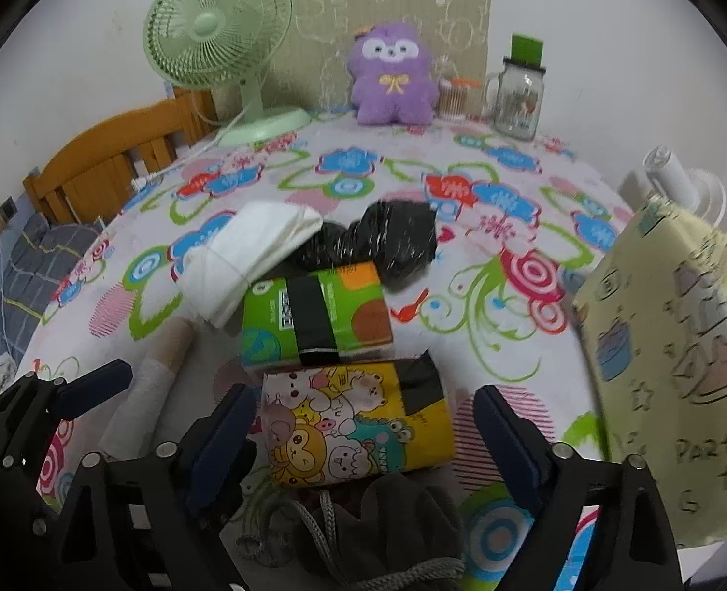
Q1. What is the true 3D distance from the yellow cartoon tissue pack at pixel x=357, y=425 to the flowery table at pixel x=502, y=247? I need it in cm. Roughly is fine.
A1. 17 centimetres.

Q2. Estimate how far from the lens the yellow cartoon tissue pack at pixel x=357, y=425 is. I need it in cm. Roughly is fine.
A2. 10 centimetres.

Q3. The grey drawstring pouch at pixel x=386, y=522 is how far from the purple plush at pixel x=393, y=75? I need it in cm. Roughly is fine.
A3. 50 centimetres.

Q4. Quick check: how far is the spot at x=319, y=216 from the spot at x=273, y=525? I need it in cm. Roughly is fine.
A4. 16 centimetres.

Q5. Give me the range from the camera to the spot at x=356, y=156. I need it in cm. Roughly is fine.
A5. 32 centimetres.

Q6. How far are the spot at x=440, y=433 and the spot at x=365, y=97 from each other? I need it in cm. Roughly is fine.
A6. 46 centimetres.

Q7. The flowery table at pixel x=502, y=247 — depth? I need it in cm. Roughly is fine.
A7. 21 centimetres.

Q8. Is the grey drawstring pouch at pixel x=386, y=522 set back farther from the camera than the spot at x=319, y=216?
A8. No.

